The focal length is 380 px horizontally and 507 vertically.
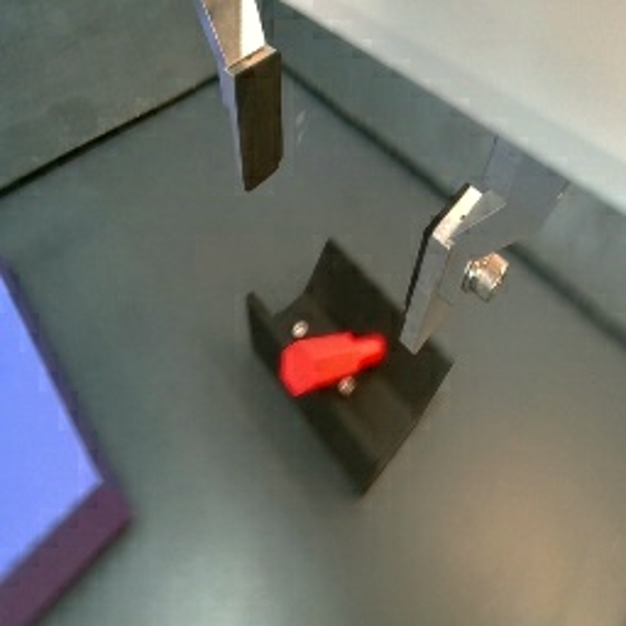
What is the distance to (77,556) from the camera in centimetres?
21.7

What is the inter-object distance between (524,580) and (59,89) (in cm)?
51.7

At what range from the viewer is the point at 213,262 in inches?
13.58

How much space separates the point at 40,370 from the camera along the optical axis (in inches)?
9.04

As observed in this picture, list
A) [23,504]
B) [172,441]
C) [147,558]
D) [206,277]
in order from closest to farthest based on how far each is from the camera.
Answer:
[23,504], [147,558], [172,441], [206,277]

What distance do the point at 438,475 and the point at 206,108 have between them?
1.288ft

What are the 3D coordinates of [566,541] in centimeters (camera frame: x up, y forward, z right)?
(-10.9, 24.4, 16.8)

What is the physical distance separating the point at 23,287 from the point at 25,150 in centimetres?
12.6

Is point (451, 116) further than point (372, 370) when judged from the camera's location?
Yes

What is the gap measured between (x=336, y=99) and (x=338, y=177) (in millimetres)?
100

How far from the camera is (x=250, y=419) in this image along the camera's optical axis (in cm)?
27.7

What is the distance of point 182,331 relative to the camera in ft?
1.018

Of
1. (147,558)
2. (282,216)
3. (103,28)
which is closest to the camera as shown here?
(147,558)

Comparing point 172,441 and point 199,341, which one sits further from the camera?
point 199,341

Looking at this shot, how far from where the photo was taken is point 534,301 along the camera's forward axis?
334 mm

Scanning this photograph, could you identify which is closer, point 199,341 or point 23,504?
point 23,504

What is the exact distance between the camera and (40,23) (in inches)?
15.04

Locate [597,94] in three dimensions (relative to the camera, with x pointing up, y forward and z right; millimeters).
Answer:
(24, 56, 43)

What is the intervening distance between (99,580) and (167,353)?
123mm

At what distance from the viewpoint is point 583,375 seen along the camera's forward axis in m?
0.301

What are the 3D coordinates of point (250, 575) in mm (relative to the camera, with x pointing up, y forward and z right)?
(-118, 231, -33)

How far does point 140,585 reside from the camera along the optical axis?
0.743 ft

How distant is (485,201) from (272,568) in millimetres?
205
